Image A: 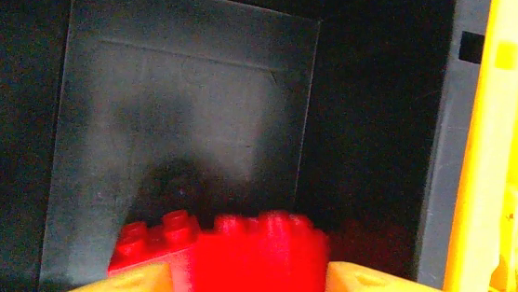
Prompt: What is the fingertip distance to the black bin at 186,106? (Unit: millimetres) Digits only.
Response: 76

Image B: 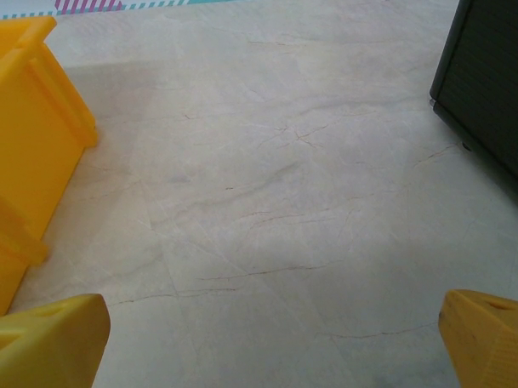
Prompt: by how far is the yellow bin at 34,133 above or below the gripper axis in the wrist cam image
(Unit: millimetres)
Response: up 17

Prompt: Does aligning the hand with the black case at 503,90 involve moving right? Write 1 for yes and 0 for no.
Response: 1

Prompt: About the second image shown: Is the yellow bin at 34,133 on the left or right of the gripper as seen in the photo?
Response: left

